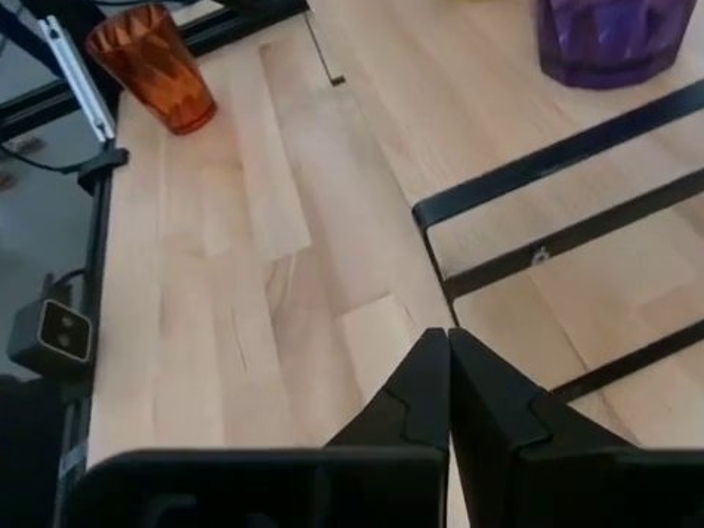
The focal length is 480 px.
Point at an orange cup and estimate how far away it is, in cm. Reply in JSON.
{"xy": [136, 46], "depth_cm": 47.0}
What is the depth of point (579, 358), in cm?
29.3
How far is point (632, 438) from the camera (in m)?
0.262
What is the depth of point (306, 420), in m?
0.313
